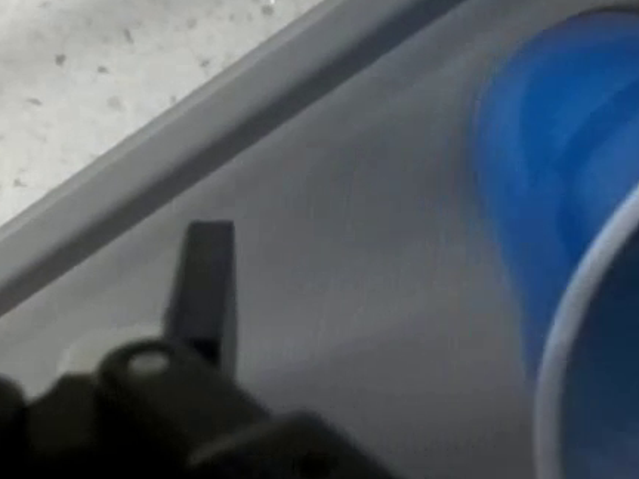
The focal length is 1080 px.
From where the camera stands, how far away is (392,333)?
0.271 m

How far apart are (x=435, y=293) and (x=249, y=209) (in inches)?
1.99

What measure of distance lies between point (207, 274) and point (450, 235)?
0.418 ft

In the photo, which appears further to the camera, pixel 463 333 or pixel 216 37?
pixel 463 333

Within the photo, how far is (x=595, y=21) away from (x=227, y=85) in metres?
0.082

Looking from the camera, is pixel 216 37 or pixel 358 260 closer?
pixel 216 37

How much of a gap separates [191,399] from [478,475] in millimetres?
188

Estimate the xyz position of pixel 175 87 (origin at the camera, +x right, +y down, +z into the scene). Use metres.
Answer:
(-0.033, -0.035, 0.246)

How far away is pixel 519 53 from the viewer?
0.784ft

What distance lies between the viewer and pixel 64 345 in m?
0.267

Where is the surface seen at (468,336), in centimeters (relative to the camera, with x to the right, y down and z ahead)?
(3.7, 2.4, 27.2)

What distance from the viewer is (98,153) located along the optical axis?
0.824ft

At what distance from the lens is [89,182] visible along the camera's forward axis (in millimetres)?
251

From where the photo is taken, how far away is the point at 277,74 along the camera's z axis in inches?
9.52

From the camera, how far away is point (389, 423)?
0.281 meters

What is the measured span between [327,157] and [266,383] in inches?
2.43

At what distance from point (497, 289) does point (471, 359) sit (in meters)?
0.020

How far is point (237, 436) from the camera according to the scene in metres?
0.102

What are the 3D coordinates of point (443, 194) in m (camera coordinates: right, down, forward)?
(0.029, -0.011, 0.257)

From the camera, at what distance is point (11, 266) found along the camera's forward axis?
0.844 ft
